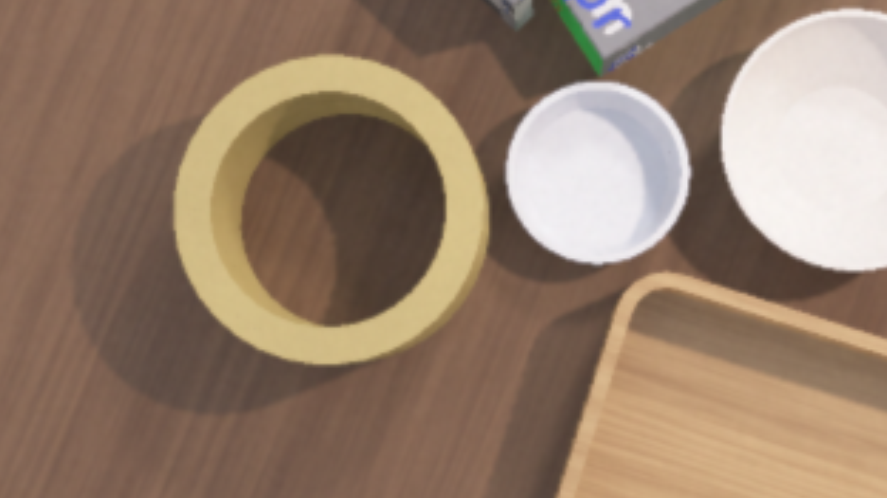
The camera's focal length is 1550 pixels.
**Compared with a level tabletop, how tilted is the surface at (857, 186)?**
~0 degrees

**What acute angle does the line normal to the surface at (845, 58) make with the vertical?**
~43 degrees

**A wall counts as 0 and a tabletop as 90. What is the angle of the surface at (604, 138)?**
~90 degrees

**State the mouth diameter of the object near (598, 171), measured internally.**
~5.7 cm

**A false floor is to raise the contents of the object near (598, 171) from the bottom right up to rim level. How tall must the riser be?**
~1.6 cm

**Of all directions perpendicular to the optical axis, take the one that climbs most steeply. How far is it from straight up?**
~84 degrees

